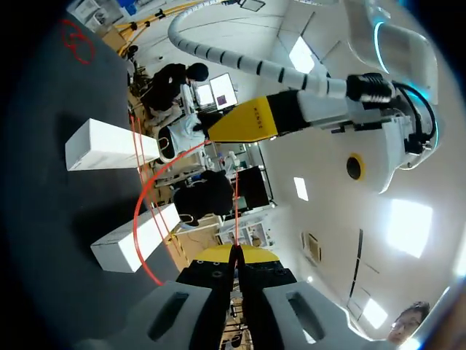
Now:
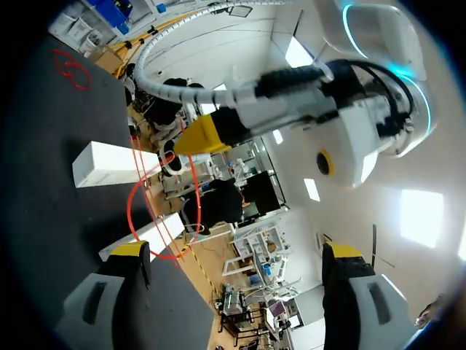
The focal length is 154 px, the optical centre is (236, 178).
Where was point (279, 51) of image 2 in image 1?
[283, 49]
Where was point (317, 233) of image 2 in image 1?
[303, 232]
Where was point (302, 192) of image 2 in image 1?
[291, 190]
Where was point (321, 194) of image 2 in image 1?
[310, 193]
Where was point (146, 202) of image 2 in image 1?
[143, 190]
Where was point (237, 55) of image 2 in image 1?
[241, 48]
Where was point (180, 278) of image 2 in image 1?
[172, 271]
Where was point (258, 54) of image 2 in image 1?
[262, 49]
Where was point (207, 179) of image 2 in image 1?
[199, 170]
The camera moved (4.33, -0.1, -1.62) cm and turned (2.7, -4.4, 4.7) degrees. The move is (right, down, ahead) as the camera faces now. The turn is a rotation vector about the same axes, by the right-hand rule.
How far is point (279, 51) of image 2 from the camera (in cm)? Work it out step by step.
In image 1: (283, 49)
Lens distortion: too large to triangulate
Estimated depth ≈ 215.5 cm
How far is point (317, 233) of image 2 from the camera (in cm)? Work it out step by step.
In image 1: (303, 232)
Lens distortion: too large to triangulate
Estimated depth ≈ 392.7 cm
